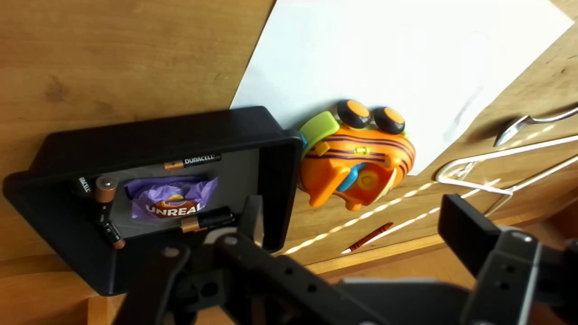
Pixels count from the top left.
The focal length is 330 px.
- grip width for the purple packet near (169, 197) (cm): 3.3
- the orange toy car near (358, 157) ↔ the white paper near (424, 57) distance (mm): 99
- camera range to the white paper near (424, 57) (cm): 27.0
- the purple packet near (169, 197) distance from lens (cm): 26.6
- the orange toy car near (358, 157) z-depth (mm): 263
